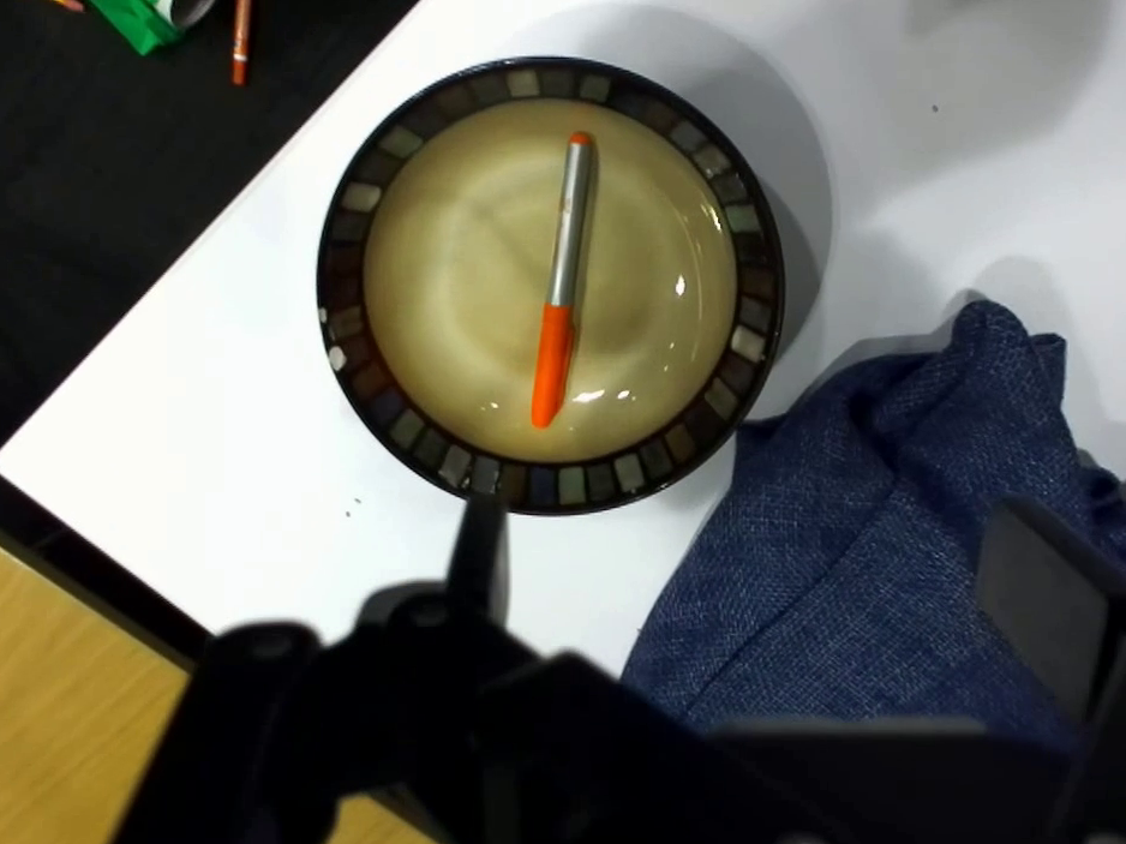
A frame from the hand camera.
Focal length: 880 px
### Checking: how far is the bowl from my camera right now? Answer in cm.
About 40.0 centimeters.

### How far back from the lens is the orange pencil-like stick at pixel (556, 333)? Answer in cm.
About 42.1 centimeters.

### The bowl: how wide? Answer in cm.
About 19.5 centimeters.

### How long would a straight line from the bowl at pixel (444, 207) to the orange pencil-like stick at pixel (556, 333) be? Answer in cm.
About 7.7 centimeters.

